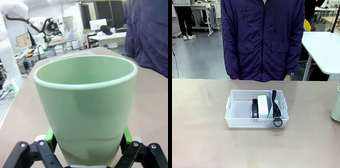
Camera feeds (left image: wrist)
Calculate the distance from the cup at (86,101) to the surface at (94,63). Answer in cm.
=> approx 6.6 cm
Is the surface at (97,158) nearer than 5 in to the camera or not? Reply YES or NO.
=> YES
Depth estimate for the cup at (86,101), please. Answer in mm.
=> It's 66 mm away.
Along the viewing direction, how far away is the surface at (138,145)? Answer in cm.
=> I'd say 9.0 cm.
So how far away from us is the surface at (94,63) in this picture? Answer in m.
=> Roughly 0.124 m from the viewpoint.
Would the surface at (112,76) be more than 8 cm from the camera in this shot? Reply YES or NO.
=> YES
